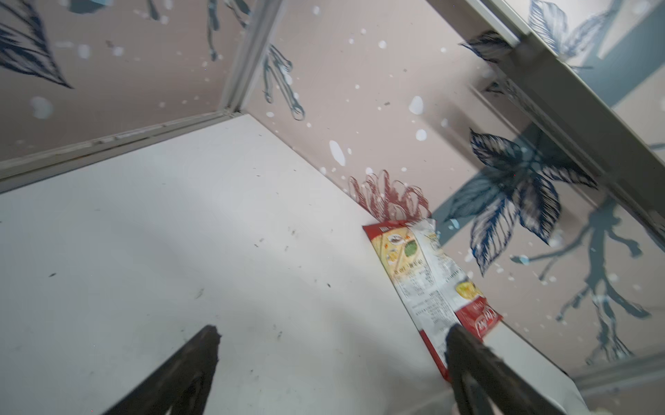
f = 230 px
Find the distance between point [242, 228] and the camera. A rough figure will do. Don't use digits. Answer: thirty-four centimetres
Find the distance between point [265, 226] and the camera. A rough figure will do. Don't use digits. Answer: thirty-six centimetres
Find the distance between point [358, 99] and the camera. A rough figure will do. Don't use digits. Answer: fifty-two centimetres
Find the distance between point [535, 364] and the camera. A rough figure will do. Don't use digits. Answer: fifty-nine centimetres
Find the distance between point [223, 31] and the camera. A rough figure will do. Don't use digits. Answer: forty-three centimetres
